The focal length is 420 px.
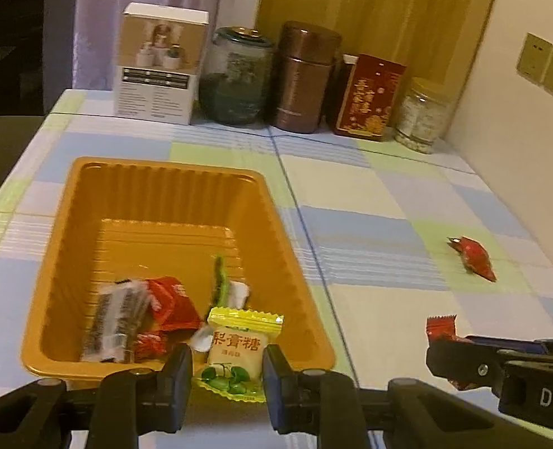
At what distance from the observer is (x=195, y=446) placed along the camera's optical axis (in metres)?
0.268

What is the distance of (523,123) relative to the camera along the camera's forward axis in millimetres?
718

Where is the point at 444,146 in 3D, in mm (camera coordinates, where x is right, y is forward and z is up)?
(402, 927, 188)

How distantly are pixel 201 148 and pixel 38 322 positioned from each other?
43.6 centimetres

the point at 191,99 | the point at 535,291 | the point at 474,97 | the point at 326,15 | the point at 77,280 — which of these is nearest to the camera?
the point at 77,280

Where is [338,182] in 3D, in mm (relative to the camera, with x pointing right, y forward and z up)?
(98, 653, 67)

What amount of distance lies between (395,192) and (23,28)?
79.3 cm

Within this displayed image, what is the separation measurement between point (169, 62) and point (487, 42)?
69.8 centimetres

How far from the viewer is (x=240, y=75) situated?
0.683 metres

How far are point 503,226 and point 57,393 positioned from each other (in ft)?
2.506

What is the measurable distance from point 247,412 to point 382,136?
0.699 metres

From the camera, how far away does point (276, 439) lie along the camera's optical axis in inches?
11.41

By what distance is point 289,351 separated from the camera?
32.6cm

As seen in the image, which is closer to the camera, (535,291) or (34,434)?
(34,434)

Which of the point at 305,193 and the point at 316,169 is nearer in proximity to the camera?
the point at 305,193

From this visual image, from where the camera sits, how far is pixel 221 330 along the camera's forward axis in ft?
0.523

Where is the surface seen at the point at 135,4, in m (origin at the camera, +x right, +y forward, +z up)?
(-0.223, 0.601, 0.372)

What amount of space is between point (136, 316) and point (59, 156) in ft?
1.083

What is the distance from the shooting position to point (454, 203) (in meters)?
0.702

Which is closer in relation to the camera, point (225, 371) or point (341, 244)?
point (225, 371)

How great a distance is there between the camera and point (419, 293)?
475mm

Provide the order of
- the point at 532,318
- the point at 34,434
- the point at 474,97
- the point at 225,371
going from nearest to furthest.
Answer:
the point at 34,434 < the point at 225,371 < the point at 532,318 < the point at 474,97

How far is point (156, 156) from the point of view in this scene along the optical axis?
1.920 ft
